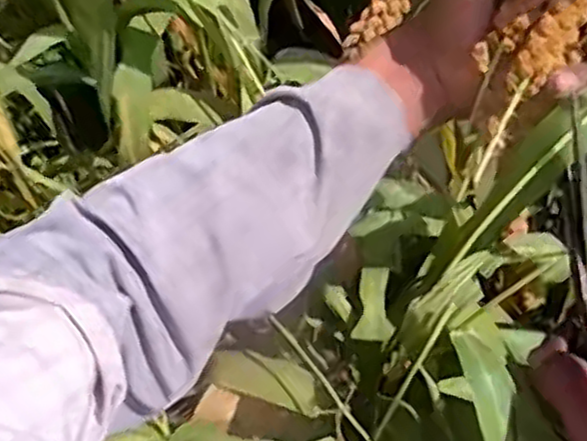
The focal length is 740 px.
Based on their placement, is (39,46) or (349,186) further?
(39,46)

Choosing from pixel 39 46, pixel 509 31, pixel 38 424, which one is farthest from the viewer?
pixel 39 46

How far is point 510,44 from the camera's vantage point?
35.4 centimetres

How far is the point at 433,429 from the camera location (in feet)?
1.374

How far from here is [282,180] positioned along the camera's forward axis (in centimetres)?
38.7

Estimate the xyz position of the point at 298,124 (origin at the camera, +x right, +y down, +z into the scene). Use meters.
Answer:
(0.004, -0.051, 0.392)

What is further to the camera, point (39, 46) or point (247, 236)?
point (39, 46)

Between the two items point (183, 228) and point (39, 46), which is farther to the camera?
point (39, 46)

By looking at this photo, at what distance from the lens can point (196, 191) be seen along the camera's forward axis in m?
0.383

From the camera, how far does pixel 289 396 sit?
48.9 cm

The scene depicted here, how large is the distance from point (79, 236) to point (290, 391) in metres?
0.189

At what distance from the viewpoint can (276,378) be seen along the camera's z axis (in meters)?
0.497

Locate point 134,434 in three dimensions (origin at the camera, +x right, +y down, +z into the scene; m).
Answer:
(-0.095, 0.129, 0.467)

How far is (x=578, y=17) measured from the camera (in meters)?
0.331

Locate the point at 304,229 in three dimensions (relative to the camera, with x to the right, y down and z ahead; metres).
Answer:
(0.007, 0.005, 0.396)

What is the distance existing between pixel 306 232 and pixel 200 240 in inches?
2.24

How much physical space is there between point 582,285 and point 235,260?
0.172 metres

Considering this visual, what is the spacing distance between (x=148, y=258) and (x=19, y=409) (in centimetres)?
9.6

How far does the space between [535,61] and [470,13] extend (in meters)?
0.049

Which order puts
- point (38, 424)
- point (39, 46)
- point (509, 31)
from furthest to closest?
point (39, 46) > point (509, 31) > point (38, 424)

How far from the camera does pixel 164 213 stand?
0.378m

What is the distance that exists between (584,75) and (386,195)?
0.255 meters

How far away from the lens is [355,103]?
15.50 inches
